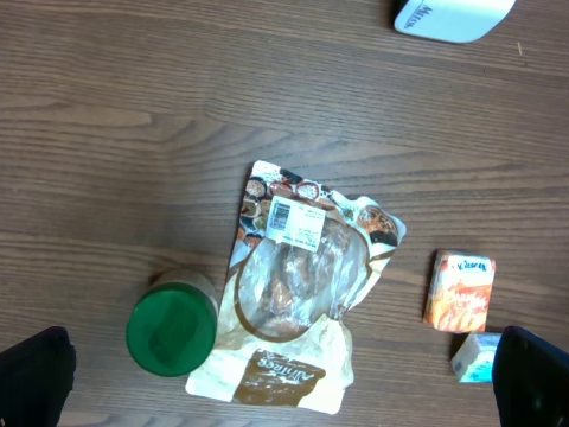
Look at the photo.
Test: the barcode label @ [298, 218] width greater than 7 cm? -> No
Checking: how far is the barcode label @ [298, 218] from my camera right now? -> From the viewpoint of this photo, the barcode label @ [298, 218] is 34.0 cm away.
